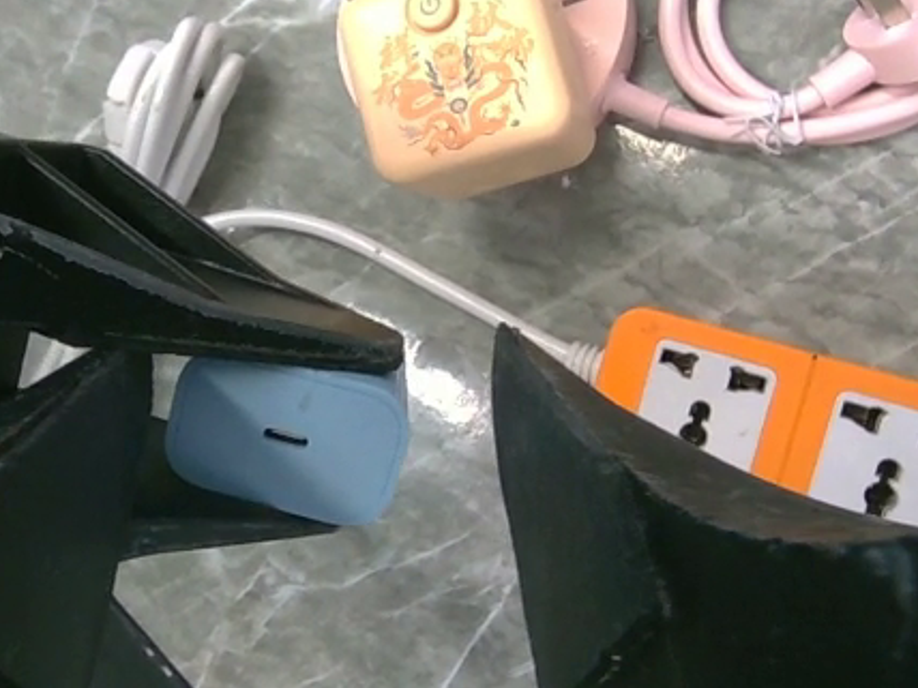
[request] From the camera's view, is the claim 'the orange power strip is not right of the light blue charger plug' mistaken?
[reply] Yes.
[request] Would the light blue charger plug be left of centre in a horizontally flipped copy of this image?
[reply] No.
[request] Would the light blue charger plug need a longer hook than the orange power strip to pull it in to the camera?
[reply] No.
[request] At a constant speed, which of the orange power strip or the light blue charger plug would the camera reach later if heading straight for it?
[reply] The orange power strip.
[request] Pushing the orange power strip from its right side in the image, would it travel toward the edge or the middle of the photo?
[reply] The middle.
